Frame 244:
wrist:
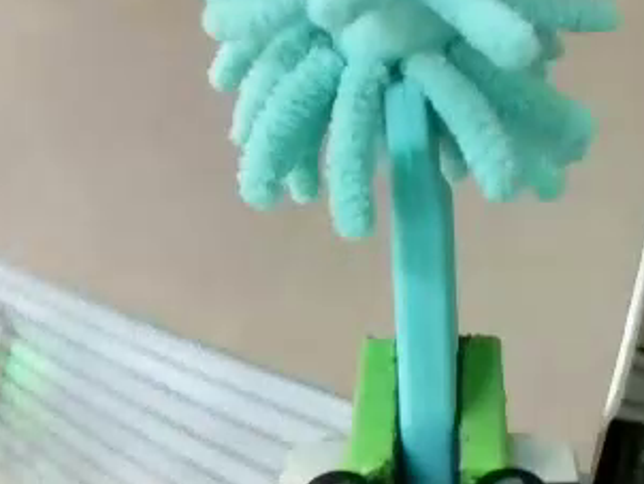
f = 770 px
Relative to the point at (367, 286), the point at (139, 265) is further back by 15.3 centimetres.
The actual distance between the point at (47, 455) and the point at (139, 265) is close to 41.2 centimetres.
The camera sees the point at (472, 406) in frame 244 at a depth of 11.8 centimetres.
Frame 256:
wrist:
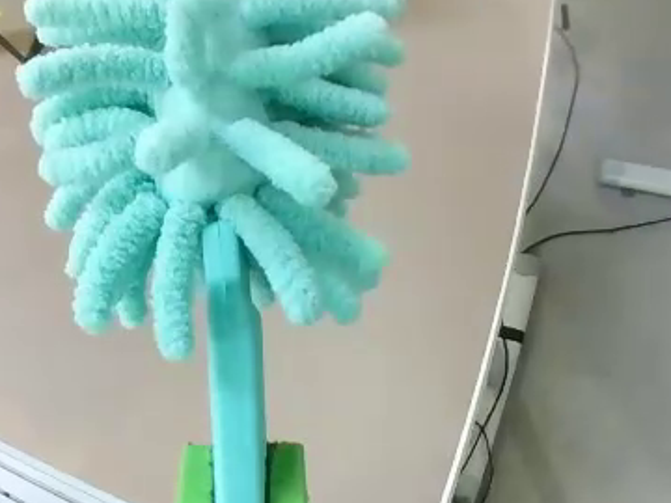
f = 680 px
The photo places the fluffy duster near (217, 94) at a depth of 10.3 centimetres.
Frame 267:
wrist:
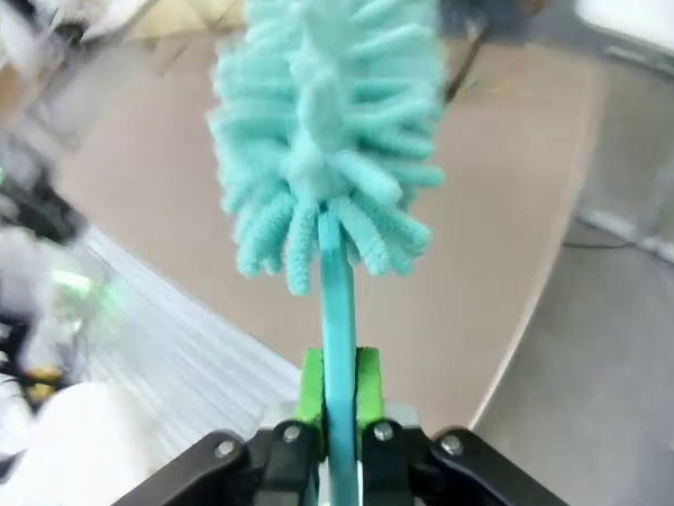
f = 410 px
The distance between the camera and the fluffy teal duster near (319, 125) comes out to 10.2 centimetres.
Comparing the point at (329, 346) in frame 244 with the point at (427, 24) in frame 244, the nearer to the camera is the point at (427, 24) in frame 244.
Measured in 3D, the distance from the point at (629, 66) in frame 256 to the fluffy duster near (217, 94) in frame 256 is 156.3 centimetres.
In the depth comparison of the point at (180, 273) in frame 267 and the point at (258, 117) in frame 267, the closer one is the point at (258, 117) in frame 267.
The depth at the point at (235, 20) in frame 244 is 11.2 centimetres.
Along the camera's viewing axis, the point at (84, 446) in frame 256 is 51.6 centimetres out.
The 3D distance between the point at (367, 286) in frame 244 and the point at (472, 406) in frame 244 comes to 39.8 centimetres.
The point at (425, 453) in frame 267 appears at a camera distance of 9.0 centimetres.
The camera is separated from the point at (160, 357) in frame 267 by 76.0 centimetres.
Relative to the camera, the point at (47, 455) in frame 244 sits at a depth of 93.0 centimetres.
